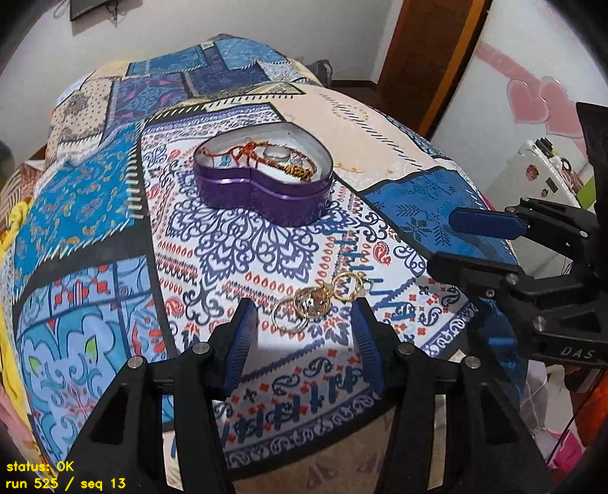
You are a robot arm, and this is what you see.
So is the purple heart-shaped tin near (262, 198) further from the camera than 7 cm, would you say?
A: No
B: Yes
B
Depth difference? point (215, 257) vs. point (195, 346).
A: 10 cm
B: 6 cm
B
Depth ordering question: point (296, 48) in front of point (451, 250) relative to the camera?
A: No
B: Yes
A
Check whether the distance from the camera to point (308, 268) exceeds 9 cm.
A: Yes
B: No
A
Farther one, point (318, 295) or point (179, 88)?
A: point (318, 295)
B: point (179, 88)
B
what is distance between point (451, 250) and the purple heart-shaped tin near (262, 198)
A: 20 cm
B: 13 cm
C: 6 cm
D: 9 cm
B
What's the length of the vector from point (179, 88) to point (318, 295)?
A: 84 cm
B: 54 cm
B
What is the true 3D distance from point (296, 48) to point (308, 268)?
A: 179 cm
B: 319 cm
A
